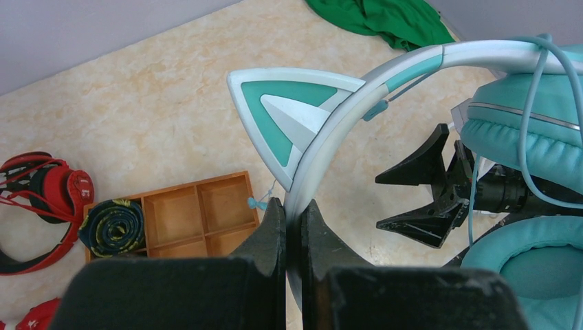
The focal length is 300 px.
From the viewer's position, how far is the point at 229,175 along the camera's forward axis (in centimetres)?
49.5

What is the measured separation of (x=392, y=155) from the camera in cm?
58.5

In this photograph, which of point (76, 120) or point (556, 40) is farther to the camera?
point (556, 40)

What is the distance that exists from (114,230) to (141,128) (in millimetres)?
198

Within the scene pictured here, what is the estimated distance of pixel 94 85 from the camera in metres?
0.58

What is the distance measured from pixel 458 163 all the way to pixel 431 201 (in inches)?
9.70

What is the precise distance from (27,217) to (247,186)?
371mm

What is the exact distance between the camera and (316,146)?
115 mm

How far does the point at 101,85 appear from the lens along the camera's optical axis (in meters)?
0.58

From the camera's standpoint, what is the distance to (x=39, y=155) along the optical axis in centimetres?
46.5

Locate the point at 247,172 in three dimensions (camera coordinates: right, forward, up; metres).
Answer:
(-0.081, 0.498, -0.012)

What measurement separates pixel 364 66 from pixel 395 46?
0.09 meters

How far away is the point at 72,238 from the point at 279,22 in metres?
0.58

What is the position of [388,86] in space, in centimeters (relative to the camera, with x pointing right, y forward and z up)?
(3.4, 11.0, 2.9)

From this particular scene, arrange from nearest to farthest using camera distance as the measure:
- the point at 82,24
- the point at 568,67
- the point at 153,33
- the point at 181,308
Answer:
the point at 181,308 < the point at 568,67 < the point at 82,24 < the point at 153,33

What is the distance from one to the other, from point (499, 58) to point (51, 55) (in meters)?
0.72

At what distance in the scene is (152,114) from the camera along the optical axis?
0.57 m

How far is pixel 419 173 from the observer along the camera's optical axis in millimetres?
414

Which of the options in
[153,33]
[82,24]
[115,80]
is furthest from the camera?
[153,33]

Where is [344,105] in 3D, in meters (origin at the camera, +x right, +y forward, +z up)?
(0.018, 0.112, 0.022)

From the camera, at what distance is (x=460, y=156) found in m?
0.34

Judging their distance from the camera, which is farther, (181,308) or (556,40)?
(556,40)
